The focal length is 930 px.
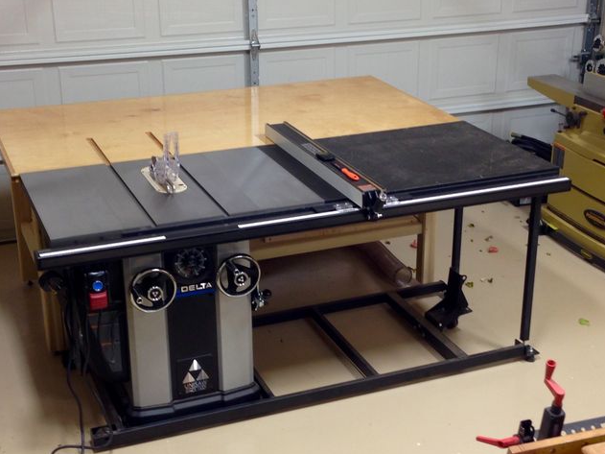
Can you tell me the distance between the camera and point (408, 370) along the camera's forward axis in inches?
137

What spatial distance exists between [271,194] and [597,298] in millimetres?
1852

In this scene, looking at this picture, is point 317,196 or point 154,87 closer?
point 317,196

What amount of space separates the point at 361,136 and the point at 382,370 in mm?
921

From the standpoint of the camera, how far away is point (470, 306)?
4126 millimetres

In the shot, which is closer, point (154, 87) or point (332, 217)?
point (332, 217)

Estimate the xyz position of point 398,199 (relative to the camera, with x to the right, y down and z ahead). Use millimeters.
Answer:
(320, -93, 3104)

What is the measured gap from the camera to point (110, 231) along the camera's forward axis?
2.83m

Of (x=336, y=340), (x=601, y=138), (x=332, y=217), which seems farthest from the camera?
(x=601, y=138)

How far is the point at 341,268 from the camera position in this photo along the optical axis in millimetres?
4524

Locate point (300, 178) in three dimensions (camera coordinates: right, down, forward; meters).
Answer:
(-0.01, -0.17, 3.32)

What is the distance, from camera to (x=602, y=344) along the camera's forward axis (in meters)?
3.81

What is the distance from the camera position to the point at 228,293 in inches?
122

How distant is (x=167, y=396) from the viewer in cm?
320

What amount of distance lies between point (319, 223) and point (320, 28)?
90.9 inches

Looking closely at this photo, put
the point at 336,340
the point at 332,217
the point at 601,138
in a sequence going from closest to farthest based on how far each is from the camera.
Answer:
the point at 332,217 < the point at 336,340 < the point at 601,138

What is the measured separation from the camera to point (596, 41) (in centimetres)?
490

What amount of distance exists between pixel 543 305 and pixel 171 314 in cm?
185

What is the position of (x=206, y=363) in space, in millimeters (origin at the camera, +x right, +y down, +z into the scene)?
(-330, 468, 3206)

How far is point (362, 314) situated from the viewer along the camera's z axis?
4064 millimetres

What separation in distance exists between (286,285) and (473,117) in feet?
6.31

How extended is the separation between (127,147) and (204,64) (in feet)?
4.76
